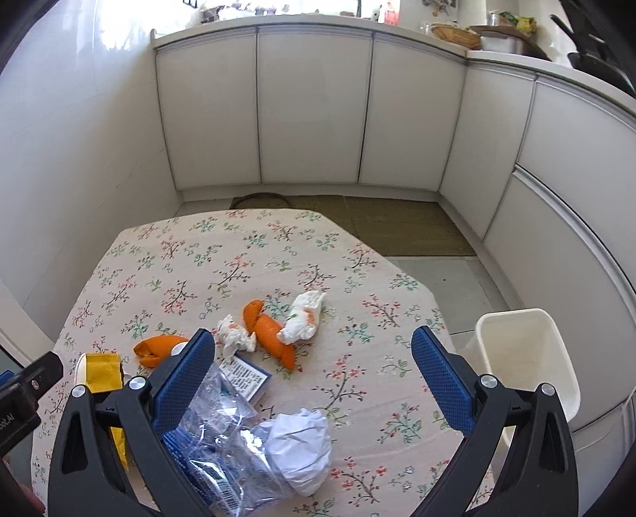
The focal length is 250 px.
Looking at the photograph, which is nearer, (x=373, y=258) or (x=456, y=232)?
(x=373, y=258)

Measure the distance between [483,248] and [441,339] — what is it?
0.72 m

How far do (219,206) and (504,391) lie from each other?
3.634 feet

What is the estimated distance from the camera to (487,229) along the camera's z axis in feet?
2.35

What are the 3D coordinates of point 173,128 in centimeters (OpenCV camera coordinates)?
(-56.4, -54.1, 75.9)

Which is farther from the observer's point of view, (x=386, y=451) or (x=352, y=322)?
(x=352, y=322)

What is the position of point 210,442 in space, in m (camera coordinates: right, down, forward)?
(-0.084, 0.147, 0.147)

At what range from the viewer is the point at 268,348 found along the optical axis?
0.26m

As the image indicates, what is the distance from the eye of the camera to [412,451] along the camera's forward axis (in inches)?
7.24

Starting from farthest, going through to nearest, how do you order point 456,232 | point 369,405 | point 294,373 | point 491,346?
point 456,232 > point 491,346 > point 294,373 > point 369,405

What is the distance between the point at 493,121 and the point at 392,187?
560mm

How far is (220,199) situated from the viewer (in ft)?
3.43

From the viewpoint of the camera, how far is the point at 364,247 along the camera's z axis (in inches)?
16.78

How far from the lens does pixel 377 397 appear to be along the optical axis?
0.765 feet

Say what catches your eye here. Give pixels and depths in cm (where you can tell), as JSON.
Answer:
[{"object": "white bin", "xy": [528, 365]}, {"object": "crumpled white paper", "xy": [298, 449], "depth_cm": 14.8}]

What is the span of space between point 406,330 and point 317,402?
14.8 centimetres

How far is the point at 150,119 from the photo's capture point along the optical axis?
2.125 ft

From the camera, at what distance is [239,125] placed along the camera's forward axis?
0.80 metres
